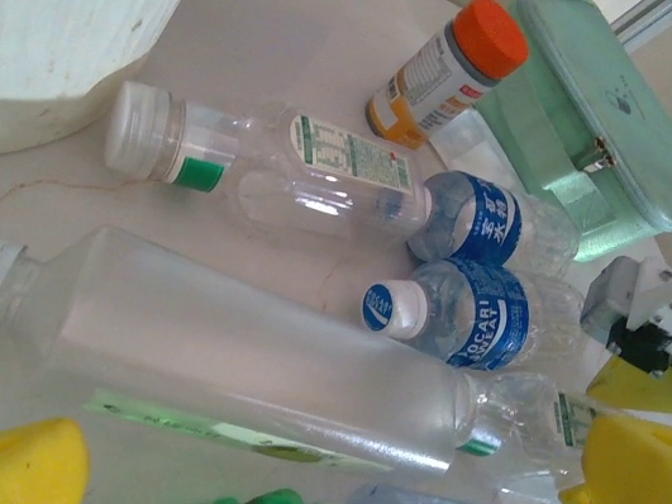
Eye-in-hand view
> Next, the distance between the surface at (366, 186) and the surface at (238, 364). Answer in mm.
122mm
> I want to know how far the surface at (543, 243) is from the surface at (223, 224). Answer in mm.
217mm
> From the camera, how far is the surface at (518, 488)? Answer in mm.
304mm
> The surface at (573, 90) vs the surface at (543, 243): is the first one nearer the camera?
nope
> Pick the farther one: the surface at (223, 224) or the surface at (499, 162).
the surface at (499, 162)
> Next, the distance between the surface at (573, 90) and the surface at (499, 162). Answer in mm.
82mm
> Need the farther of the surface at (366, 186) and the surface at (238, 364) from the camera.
the surface at (366, 186)
